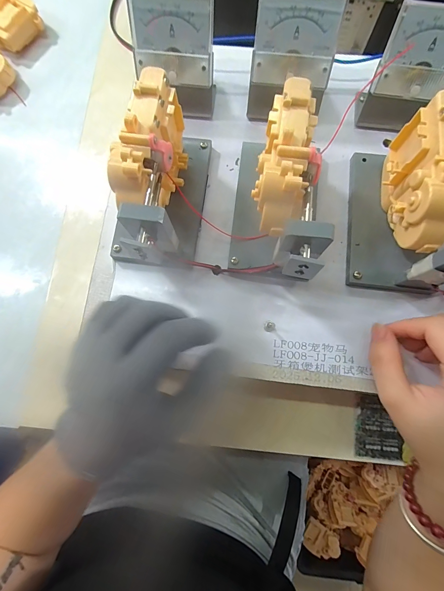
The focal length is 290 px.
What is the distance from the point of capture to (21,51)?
0.37 metres

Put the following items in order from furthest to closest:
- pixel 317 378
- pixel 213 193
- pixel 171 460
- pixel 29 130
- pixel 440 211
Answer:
pixel 29 130
pixel 171 460
pixel 213 193
pixel 317 378
pixel 440 211

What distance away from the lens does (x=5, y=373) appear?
12.04 inches

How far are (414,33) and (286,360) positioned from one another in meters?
0.26

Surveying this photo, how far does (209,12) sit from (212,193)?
128 millimetres

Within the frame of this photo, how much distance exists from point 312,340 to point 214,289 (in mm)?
90

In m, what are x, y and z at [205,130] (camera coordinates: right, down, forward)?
(-0.016, -0.155, 0.273)

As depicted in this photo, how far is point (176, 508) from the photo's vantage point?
360mm

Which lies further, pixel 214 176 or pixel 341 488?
pixel 341 488

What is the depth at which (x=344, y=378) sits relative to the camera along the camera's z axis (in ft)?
0.75

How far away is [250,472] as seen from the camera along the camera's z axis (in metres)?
0.40

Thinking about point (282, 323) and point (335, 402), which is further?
point (335, 402)

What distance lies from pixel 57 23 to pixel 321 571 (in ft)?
3.99

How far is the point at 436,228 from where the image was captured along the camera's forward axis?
185mm

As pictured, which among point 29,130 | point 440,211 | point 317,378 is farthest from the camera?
point 29,130

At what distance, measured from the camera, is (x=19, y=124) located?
42.2 cm

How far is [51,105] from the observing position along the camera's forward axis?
1.422 feet

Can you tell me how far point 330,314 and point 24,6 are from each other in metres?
0.52

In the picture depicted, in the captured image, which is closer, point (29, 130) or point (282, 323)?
point (282, 323)

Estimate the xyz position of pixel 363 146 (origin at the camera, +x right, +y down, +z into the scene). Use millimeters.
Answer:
(131, -138, 268)

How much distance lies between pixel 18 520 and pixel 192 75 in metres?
0.41

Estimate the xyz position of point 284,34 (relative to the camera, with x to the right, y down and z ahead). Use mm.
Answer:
(49, -203, 226)

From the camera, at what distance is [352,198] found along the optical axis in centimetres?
25.8
